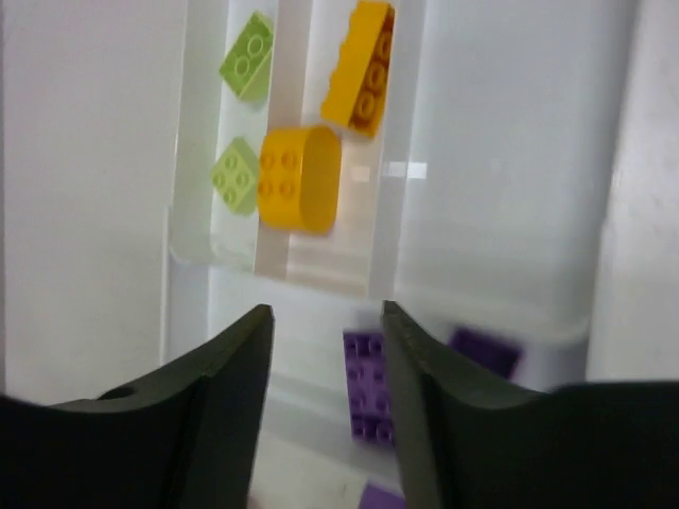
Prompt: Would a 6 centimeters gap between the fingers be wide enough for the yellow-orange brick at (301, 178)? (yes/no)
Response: yes

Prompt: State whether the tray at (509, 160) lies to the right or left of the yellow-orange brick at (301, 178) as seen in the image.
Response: right

